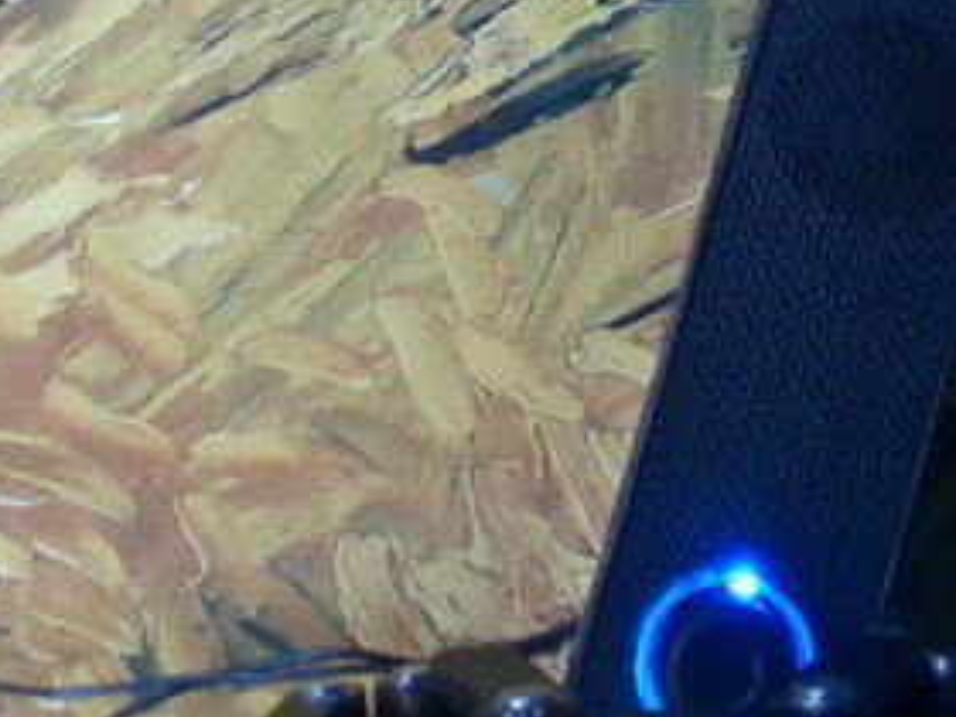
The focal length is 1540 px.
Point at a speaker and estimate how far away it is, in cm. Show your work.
Position in the image: (872, 138)
Endpoints: (682, 292), (951, 369)
Span in the image = √((951 − 682)² + (369 − 292)²) = 280 px
Actual span ≈ 5.6 cm
Depth = focal length × actual span ÷ span in the image = 1540 × 5.6 ÷ 280 = 30.8 cm
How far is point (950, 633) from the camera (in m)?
0.358
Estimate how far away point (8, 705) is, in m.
0.374
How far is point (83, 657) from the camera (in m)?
0.373
